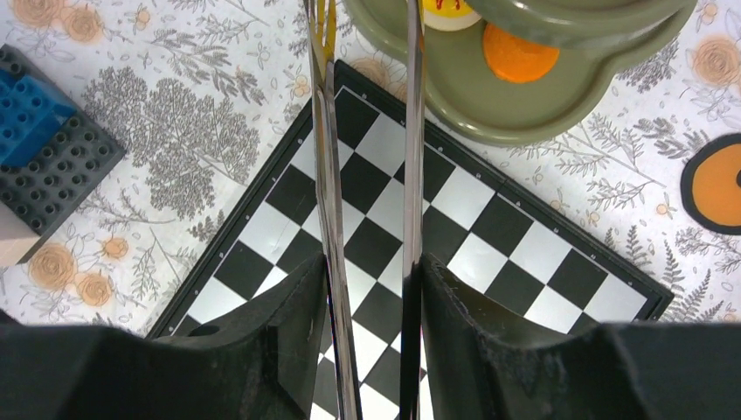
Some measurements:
<question>How far is the board at x=508, y=244 beyond where the jaws currently end, along the gripper axis in millimetres? Leave out the unit.</question>
<answer>85</answer>
<question>Is the smiley coaster at x=711, y=175 positioned less than 200 mm from the arm's fingertips? Write 1 for yes and 0 for no.</question>
<answer>0</answer>
<question>Which way, and how far, should the hand shift sideways to be centered on the board at x=508, y=244 in millimetres? Leave out the unit. Positive means right.</question>
<answer>103</answer>
